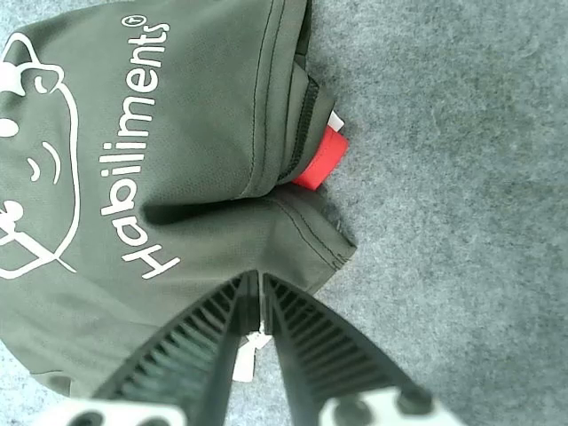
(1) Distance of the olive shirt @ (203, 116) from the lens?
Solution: 183 millimetres
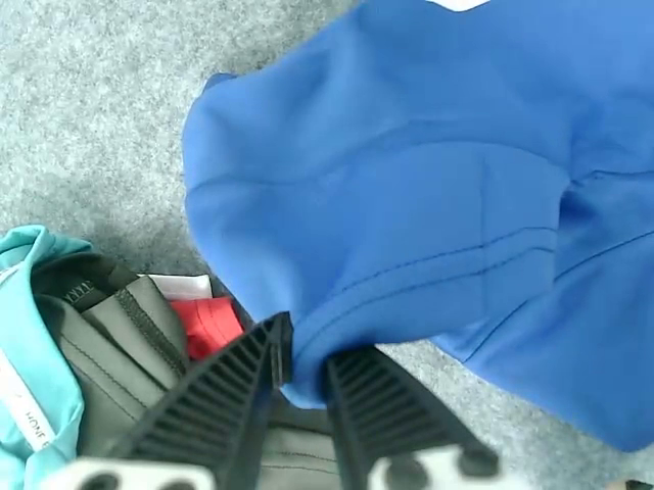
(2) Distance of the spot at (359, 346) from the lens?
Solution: 114 millimetres
